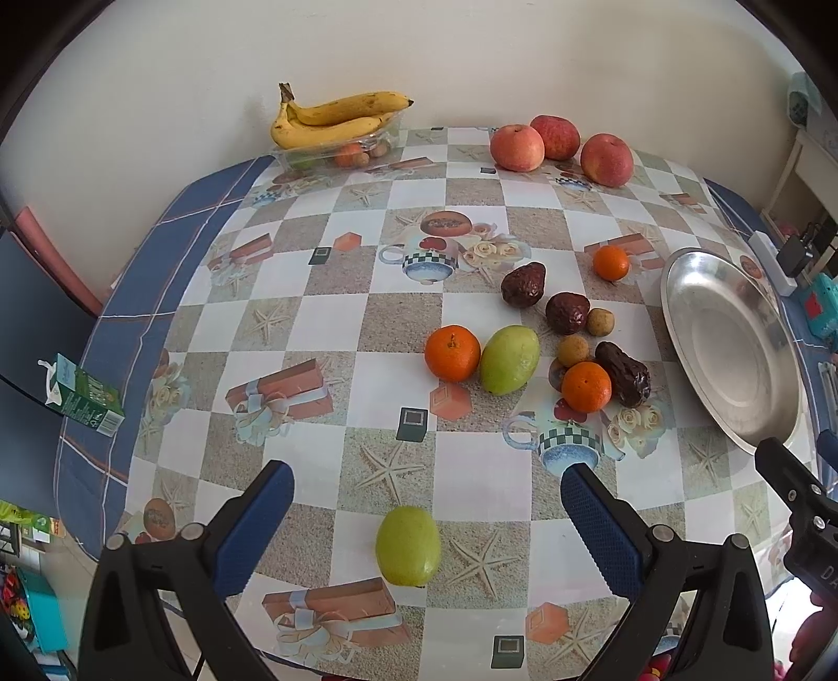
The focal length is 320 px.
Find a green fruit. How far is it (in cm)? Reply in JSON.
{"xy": [510, 353], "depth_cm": 20.2}
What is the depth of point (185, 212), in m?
0.416
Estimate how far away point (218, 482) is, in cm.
21.0
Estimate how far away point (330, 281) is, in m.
0.287
